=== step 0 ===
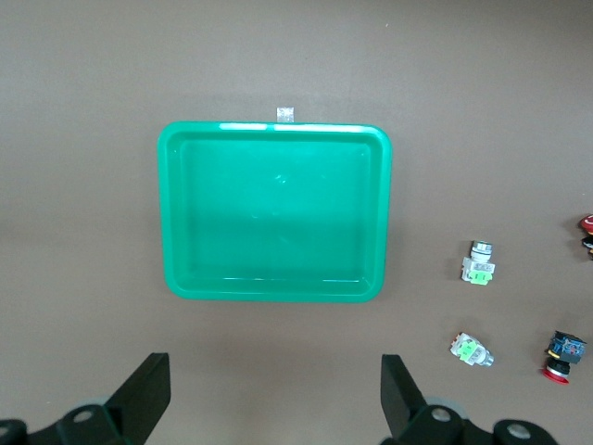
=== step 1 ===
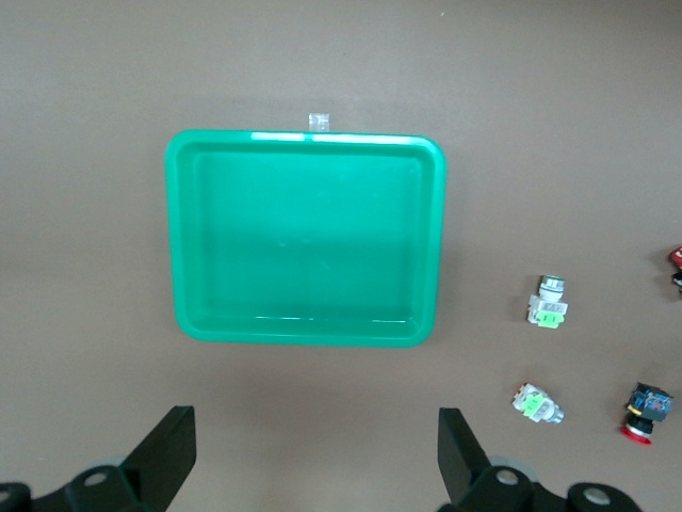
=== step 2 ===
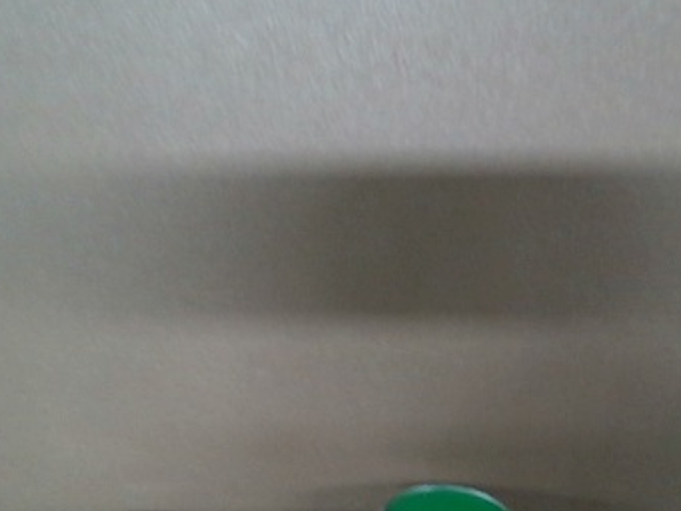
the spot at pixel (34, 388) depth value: 0.160 m
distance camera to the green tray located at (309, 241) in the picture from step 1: 0.536 m
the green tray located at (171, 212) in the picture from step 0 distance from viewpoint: 0.527 m
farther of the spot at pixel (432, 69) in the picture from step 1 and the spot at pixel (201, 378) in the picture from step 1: the spot at pixel (201, 378) in the picture from step 1
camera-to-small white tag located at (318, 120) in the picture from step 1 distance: 0.502 m
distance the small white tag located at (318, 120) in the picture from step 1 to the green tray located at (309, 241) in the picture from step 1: 0.151 m
